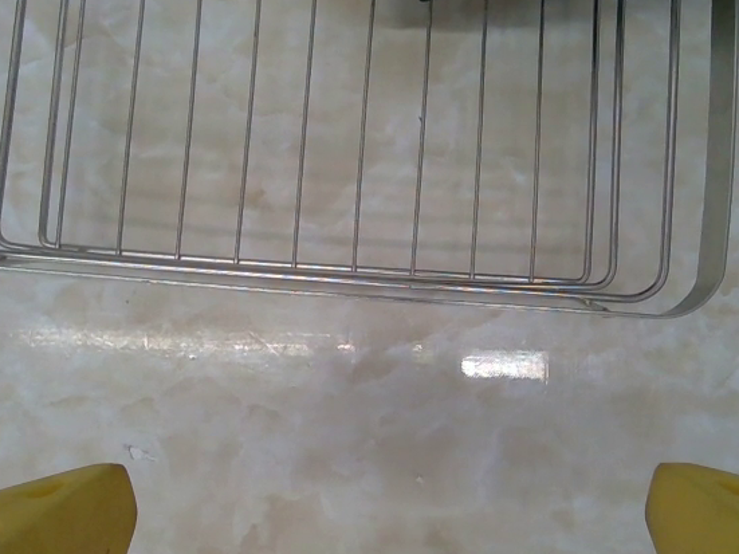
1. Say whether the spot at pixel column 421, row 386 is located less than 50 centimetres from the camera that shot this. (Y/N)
Y
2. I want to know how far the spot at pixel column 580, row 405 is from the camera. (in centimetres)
approx. 28.2 centimetres
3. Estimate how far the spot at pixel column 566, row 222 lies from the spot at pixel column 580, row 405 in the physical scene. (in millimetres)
approx. 101 millimetres
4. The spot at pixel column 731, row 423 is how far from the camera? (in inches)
approx. 11.0 inches
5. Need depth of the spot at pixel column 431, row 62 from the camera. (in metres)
approx. 0.300 metres
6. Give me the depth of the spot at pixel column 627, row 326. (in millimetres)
approx. 285 millimetres
